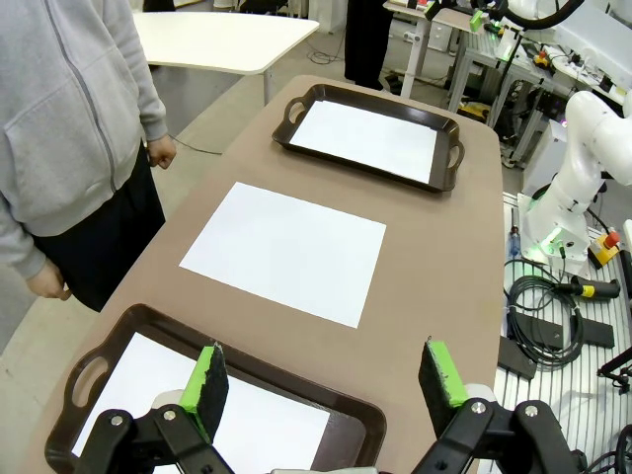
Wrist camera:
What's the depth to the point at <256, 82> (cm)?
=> About 260.3 centimeters
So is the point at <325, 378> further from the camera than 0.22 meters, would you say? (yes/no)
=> Yes
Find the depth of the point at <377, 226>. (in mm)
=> About 624 millimeters
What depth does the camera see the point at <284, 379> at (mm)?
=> About 433 millimeters
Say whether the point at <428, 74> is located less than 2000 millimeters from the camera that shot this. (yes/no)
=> No
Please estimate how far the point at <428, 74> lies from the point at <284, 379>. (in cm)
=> About 320.8 centimeters
